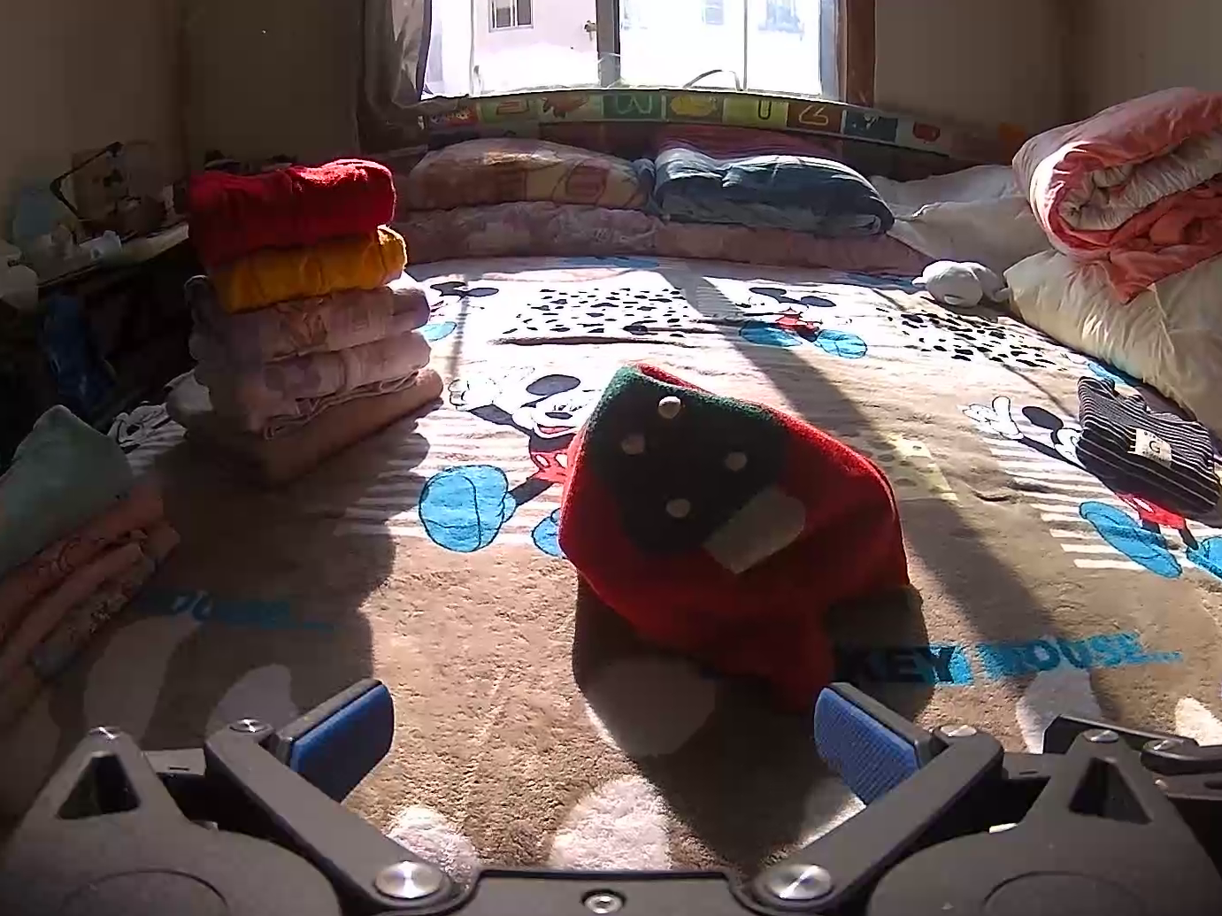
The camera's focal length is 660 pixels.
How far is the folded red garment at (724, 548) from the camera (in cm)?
38.8
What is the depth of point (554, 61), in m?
1.582
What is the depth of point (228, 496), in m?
0.538
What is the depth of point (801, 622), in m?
0.358
